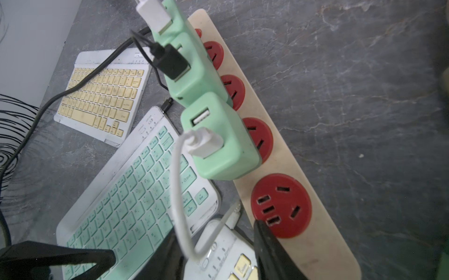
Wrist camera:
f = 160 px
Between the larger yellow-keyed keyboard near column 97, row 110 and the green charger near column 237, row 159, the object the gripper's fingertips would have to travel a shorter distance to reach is the green charger.
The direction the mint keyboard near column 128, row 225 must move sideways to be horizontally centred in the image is right.
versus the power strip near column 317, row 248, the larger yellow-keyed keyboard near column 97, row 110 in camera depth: farther
